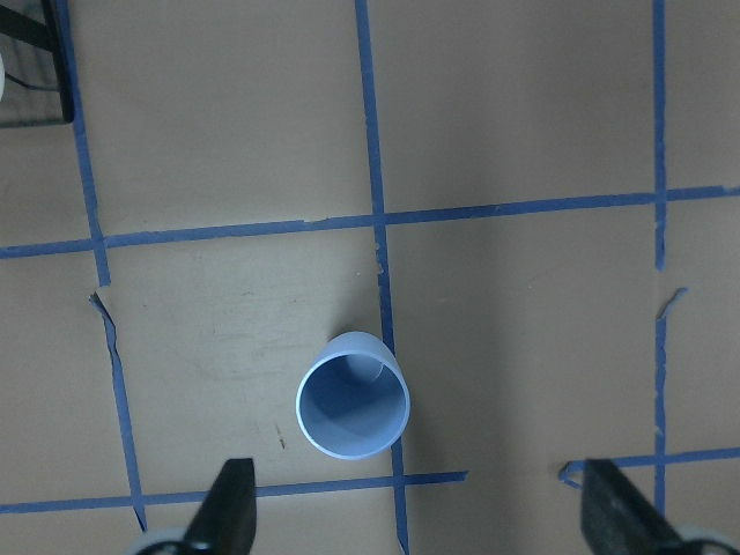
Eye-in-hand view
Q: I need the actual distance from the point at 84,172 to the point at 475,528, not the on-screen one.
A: 46.8cm.
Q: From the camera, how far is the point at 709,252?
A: 46.2cm.
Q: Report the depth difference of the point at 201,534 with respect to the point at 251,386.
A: -36.6cm.
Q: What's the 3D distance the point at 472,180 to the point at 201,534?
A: 38.5cm.
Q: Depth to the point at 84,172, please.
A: 44.6cm.
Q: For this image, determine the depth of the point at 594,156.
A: 44.9cm.
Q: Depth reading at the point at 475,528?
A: 50.0cm.
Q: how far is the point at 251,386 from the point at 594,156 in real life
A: 35.6cm.
